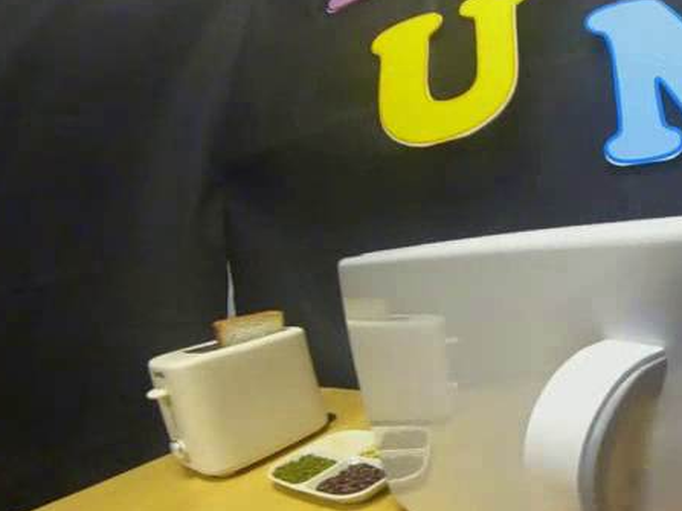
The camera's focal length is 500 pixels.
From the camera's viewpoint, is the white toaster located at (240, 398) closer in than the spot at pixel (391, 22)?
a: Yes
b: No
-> a
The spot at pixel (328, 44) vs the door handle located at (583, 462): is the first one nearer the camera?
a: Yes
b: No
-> b
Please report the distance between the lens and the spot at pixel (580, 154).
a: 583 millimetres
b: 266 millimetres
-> a
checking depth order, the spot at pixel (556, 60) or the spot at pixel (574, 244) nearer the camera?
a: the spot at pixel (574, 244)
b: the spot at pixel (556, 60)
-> a
